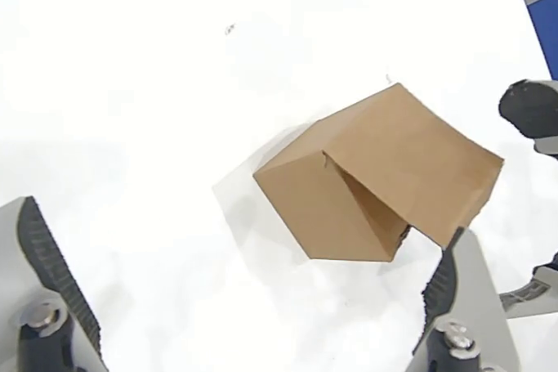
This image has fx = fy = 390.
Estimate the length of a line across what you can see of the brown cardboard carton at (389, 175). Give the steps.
True size ≈ 12.6 cm
Edge pixels: (302, 247), (450, 126)
Apparent size = √((450 - 302)² + (247 - 126)²) = 191 px
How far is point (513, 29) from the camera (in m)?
0.467
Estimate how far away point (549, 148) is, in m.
0.226
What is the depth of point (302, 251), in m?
0.299
